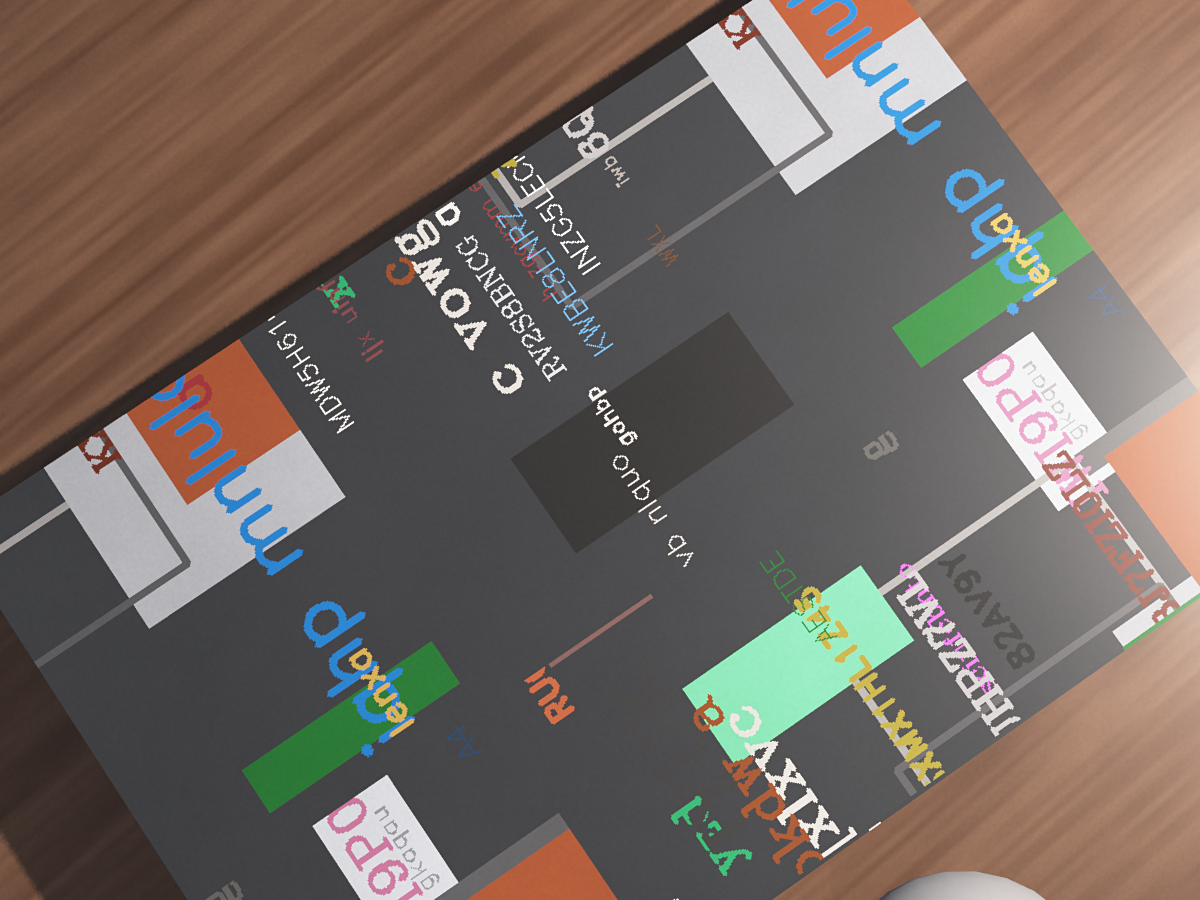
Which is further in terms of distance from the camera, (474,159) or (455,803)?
(474,159)

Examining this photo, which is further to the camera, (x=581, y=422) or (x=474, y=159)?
(x=474, y=159)

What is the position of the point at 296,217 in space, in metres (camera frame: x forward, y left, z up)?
(0.536, 0.072, 0.055)

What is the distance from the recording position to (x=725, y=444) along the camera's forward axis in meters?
0.498

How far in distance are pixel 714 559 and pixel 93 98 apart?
0.187 m

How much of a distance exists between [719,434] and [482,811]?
3.79 inches

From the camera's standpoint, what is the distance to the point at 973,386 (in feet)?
1.640

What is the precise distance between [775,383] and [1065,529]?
0.070 m

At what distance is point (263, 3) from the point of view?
0.545 meters

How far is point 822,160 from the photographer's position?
509 millimetres

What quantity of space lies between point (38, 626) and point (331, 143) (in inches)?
5.27

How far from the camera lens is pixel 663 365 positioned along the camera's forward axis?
501 mm

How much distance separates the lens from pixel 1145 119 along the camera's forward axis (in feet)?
1.772

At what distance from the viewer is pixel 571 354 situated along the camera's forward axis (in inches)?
19.73

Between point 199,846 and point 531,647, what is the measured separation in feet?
0.269

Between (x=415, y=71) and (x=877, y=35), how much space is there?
11.0 centimetres

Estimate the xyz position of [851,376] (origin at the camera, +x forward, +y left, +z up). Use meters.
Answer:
(0.500, -0.055, 0.016)

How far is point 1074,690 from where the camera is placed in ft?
1.698

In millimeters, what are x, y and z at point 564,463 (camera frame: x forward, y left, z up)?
(497, 8, -3)

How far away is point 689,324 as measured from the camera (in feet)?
1.648
